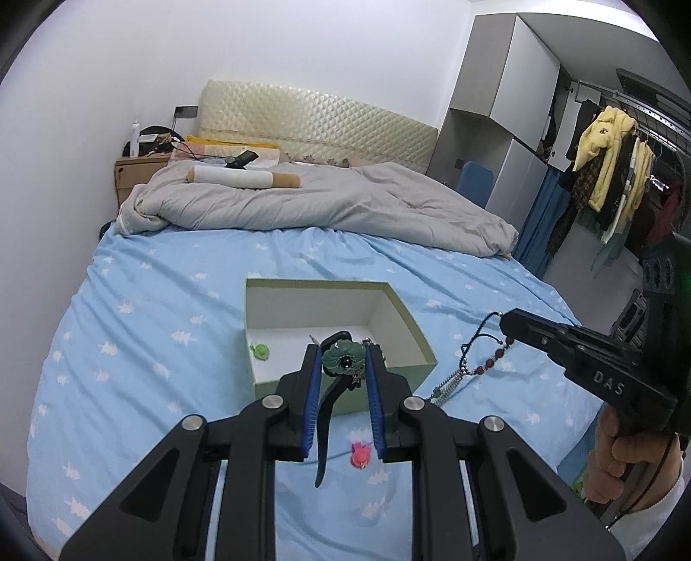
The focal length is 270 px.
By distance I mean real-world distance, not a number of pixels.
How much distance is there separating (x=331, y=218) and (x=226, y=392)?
1.989 ft

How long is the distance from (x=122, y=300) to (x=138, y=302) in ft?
0.128

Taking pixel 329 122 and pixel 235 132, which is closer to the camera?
pixel 235 132

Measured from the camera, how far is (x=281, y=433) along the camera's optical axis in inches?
2.67

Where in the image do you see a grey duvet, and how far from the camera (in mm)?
(302, 203), 753 mm

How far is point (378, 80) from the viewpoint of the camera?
58.28 inches

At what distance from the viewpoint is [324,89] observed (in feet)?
4.733

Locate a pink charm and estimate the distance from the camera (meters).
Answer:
(360, 452), 0.293 meters

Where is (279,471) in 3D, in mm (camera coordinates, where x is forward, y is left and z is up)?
(253, 74, -223)

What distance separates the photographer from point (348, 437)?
31.3 centimetres

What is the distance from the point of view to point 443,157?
6.285 feet

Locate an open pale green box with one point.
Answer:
[421,341]

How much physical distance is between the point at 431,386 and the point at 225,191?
2.516 feet

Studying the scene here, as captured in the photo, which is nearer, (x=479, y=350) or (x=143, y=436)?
(x=143, y=436)

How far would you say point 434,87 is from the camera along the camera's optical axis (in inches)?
62.40

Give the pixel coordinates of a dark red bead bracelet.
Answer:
(487,363)

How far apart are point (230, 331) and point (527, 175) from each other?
246.8cm

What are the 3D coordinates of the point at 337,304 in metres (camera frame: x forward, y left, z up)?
(0.449, 0.008, -0.035)

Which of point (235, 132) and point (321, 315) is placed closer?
point (321, 315)

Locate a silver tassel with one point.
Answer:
(447,385)

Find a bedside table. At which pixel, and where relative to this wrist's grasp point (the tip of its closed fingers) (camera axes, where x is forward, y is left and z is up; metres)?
(134, 170), offset (0.897, 1.140, 0.660)

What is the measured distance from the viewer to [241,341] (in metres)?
0.400

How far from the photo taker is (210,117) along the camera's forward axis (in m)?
1.264
